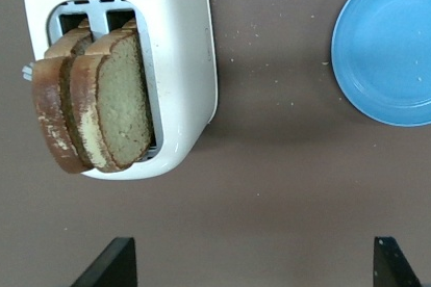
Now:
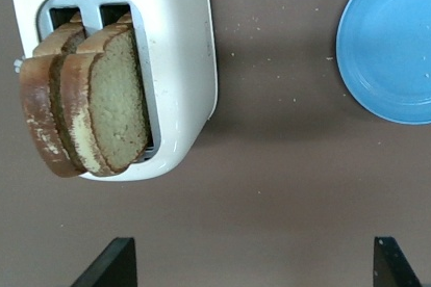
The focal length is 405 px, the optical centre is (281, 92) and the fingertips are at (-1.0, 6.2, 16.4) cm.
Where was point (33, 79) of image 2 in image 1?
[45, 79]
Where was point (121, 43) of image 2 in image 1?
[126, 46]
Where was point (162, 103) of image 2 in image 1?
[165, 104]
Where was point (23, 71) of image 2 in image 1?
[35, 71]
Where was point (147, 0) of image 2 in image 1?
[151, 7]
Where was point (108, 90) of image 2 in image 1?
[114, 90]
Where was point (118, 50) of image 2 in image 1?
[123, 53]
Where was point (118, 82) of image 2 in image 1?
[123, 83]
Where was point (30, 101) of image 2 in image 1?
[42, 99]
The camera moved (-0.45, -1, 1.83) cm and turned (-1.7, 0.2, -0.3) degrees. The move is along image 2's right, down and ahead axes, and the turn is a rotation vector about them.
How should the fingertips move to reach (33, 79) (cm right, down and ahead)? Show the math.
Same point in image 1: (45, 79)
Lens distortion: small
Without the rotation = (45, 79) rotated by (1.7, -0.2, 0.3) degrees = (43, 66)
Parallax in y = 66 - 79 = -13 px
Pixels from centre = 66 - 92 = -26 px
Depth = (focal length × move down - pixels from centre × move ahead) / parallax = (405 × (-1) - (-26) × 1.83) / (-13) = (-405 - (-47.58)) / (-13) = -357.42 / (-13) = 27.5 cm
Right of the camera ≈ -17.0 cm
Down from the camera ≈ -0.9 cm
Offset = (right, down, depth) - fingertips = (-17.0, -0.9, 27.5) - (-1.0, 6.2, 16.4) = (-16.0, -7.1, 11.1) cm
Between the fingers? no
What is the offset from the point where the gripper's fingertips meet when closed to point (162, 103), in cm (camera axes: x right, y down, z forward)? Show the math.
Same point in image 1: (165, 104)
Lens distortion: small
Without the rotation = (165, 104) rotated by (1.7, -0.2, 0.3) degrees = (163, 91)
Parallax in y = 91 - 103 = -12 px
Pixels from centre = 91 - 92 = -1 px
Depth = (focal length × move down - pixels from centre × move ahead) / parallax = (405 × (-1) - (-1) × 1.83) / (-12) = (-405 - (-1.83)) / (-12) = -403.17 / (-12) = 33.6 cm
Right of the camera = (x - centre x) × depth / focal length = (162 - 281) × 33.6 / 405 = -9.9 cm
Down from the camera = (y - centre y) × depth / focal length = (103 - 92) × 33.6 / 405 = 0.9 cm
Offset = (right, down, depth) - fingertips = (-9.9, 0.9, 33.6) - (-1.0, 6.2, 16.4) = (-8.9, -5.3, 17.2) cm
Between the fingers? no
